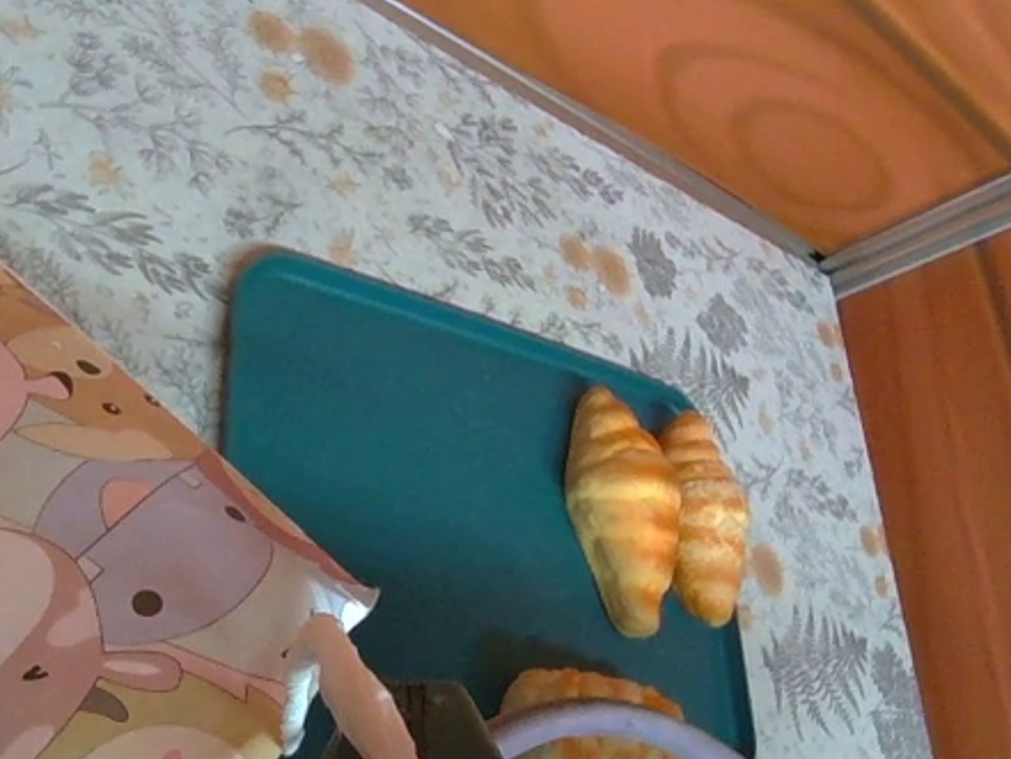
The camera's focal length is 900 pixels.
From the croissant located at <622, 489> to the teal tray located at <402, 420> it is 14 cm.
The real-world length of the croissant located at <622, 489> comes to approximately 13 cm.
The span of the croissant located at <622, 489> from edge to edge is 7 cm.
